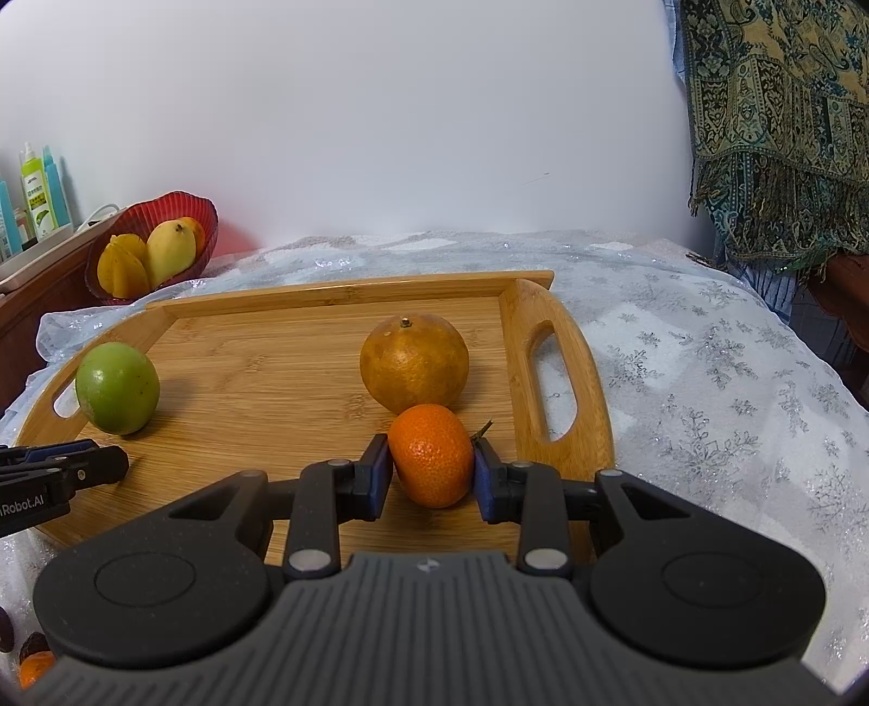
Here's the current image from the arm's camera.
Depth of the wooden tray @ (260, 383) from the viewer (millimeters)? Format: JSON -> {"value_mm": 245}
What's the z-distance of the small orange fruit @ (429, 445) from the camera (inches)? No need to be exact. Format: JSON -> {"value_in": 5}
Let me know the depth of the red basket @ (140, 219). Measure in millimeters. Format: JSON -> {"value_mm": 522}
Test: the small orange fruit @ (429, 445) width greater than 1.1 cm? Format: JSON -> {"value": true}
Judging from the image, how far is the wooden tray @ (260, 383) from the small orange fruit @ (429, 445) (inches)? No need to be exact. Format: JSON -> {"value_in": 6}
